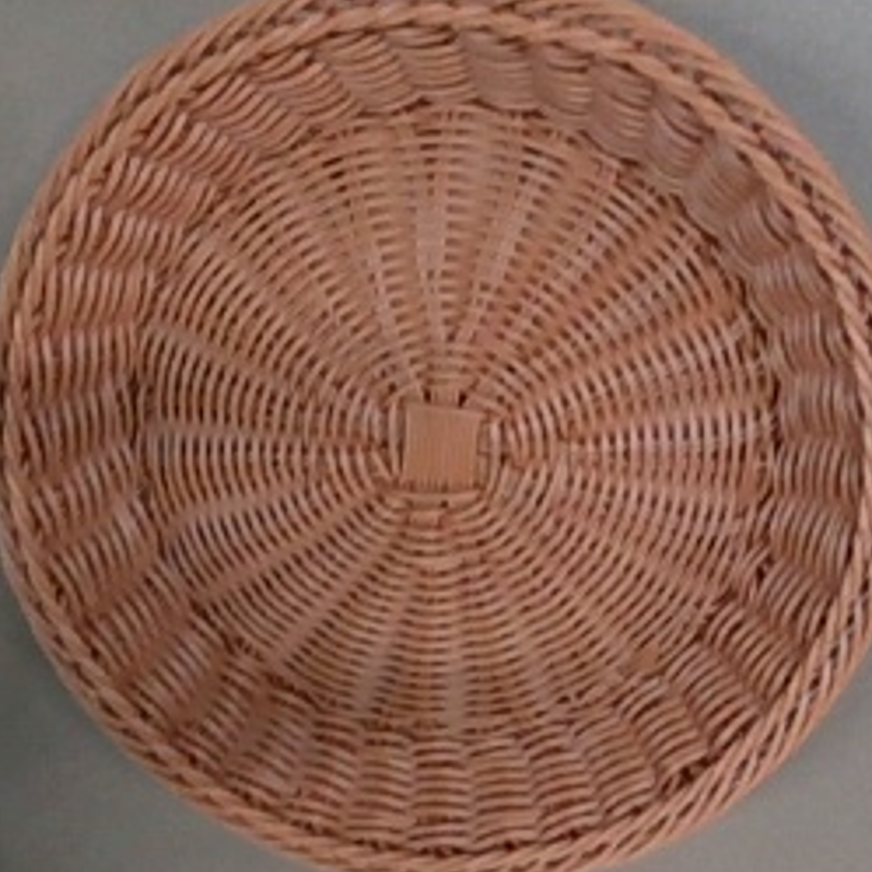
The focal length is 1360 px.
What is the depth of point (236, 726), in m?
0.486
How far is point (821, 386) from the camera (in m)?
0.421
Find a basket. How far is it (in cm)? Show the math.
Pixel: (453, 400)
Edges: (117, 94), (780, 758)
Size in the image = sqrt((780 - 117)^2 + (758 - 94)^2) = 938 px
Physical size: about 29.0 cm
Distance from the camera = focal length * physical size / size in the image = 1360 * 29.0 / 938 = 42.0 cm
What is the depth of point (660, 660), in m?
0.478
